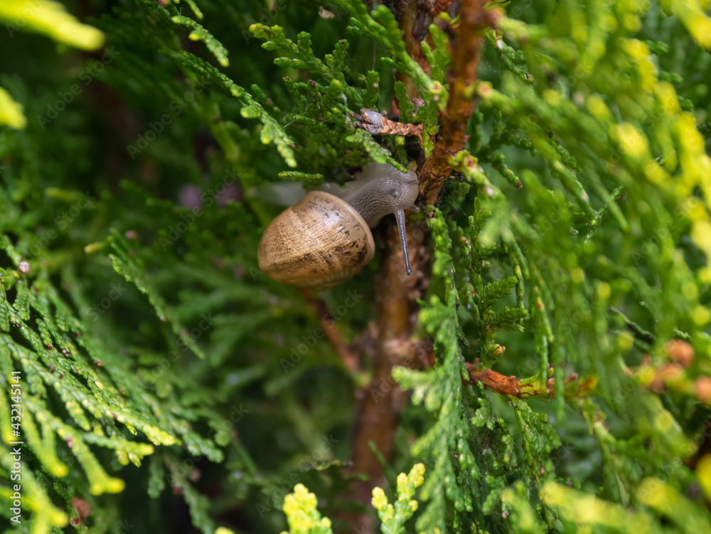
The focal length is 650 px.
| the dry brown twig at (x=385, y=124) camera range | 14cm |
